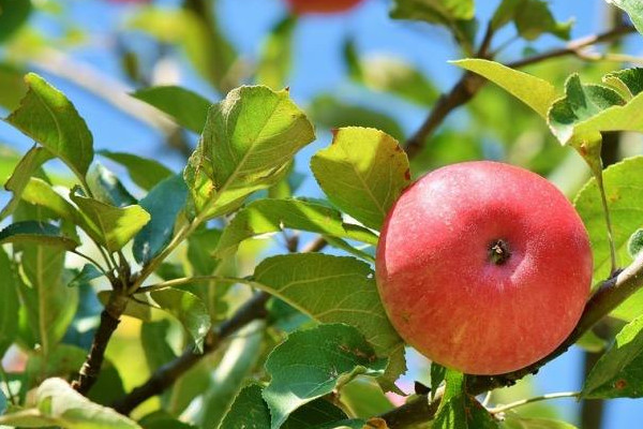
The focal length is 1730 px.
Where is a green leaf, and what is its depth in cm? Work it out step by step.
Location: (286, 218)
Edges: (228, 224), (372, 233)
Span in the image = √((372 - 228)² + (233 - 224)²) = 144 px
Real span ≈ 5.2 cm
Depth = focal length × real span / span in the image = 1730 × 5.2 / 144 = 62.5 cm
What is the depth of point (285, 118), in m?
0.578
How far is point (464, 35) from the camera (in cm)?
82.5
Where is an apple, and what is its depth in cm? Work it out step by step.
Location: (482, 266)
Edges: (384, 223), (581, 311)
Span in the image = √((581 - 384)² + (311 - 223)²) = 216 px
Real span ≈ 7.1 cm
Depth = focal length × real span / span in the image = 1730 × 7.1 / 216 = 56.9 cm
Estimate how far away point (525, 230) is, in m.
0.578
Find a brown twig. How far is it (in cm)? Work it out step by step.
Location: (192, 356)
Edges: (118, 411), (269, 296)
Span in the image = √((269 - 118)² + (411 - 296)²) = 190 px
Real span ≈ 7.8 cm
Depth = focal length × real span / span in the image = 1730 × 7.8 / 190 = 71.0 cm
